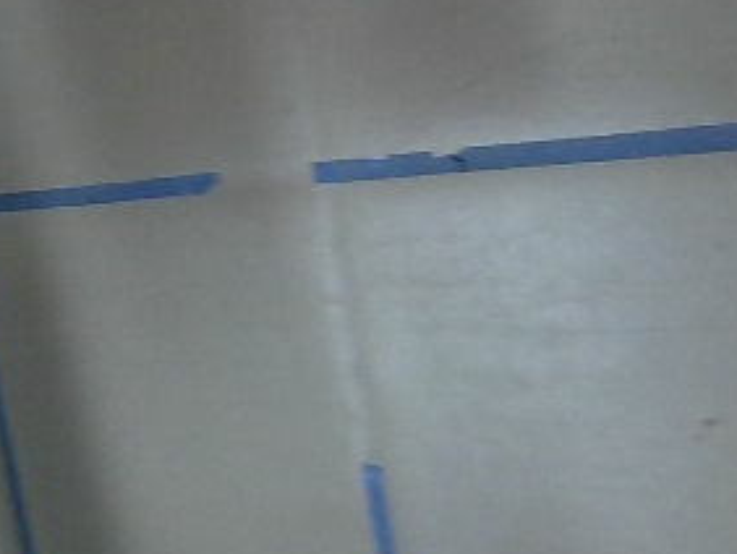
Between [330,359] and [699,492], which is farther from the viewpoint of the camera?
[330,359]

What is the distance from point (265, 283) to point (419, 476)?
4.42 inches

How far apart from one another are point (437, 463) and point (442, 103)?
0.531 feet

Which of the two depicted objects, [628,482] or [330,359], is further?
[330,359]

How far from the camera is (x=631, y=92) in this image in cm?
46.9

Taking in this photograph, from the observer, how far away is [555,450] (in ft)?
1.720

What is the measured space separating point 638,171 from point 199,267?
0.714 feet

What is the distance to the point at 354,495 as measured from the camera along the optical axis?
579 millimetres

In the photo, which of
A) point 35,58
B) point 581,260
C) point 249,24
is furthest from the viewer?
point 35,58

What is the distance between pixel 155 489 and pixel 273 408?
0.097m

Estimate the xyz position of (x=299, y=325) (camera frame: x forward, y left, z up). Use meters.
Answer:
(0.568, 0.032, -0.022)

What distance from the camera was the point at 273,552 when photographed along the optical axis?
24.10 inches

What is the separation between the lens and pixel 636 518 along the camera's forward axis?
1.690 feet

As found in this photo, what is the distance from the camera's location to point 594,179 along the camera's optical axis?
1.589 feet

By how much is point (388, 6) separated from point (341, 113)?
5.2 cm

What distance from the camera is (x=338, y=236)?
546 mm

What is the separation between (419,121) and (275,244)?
95 millimetres

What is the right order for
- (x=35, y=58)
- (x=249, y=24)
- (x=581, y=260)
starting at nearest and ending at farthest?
1. (x=581, y=260)
2. (x=249, y=24)
3. (x=35, y=58)

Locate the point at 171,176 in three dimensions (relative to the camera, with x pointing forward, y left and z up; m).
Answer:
(0.580, 0.095, 0.048)

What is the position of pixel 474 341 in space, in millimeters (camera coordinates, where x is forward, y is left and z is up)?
(527, -44, -27)

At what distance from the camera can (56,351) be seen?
0.648 m

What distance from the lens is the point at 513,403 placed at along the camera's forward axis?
52.7cm

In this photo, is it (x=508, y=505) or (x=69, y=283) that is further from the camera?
(x=69, y=283)
